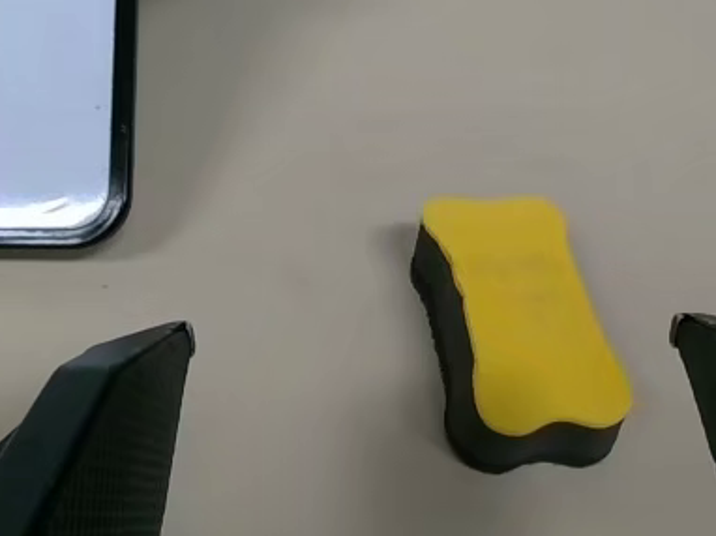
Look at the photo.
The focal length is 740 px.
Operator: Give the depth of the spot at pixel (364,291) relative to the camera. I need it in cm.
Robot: The spot at pixel (364,291) sits about 19.0cm away.
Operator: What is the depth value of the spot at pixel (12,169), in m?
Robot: About 0.175m.
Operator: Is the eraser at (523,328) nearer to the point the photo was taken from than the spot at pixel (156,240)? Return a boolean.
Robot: true
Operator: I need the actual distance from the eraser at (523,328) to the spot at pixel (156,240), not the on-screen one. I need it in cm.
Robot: Roughly 9.4cm.
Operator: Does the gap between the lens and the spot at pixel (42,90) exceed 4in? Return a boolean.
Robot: true
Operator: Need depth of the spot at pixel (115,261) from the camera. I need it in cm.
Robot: About 18.4cm.
